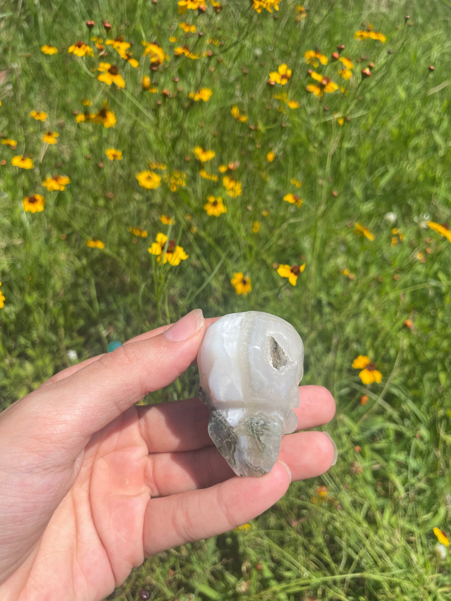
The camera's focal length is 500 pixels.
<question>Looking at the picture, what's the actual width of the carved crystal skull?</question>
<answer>0.035 metres</answer>
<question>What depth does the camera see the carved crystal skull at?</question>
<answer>0.179 metres</answer>
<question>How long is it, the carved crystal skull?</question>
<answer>0.060 metres</answer>
